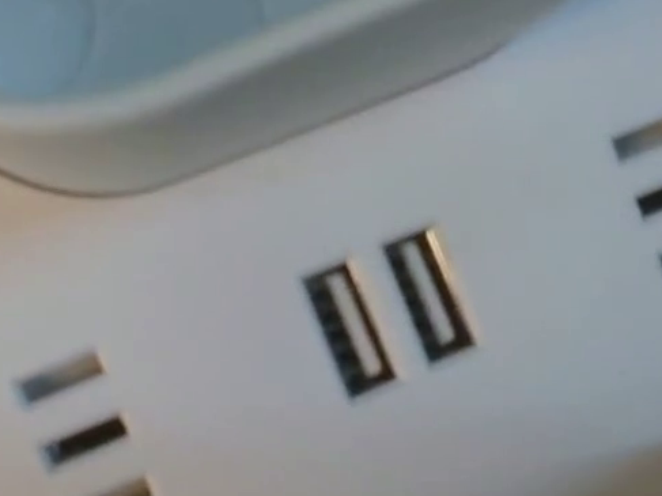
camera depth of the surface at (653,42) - 11.8 centimeters
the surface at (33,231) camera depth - 11.0 centimeters
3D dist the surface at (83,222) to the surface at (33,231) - 0.4 centimeters
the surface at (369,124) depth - 11.4 centimeters
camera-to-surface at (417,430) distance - 11.4 centimeters
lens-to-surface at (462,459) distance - 11.4 centimeters
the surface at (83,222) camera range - 11.0 centimeters
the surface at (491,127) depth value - 11.5 centimeters
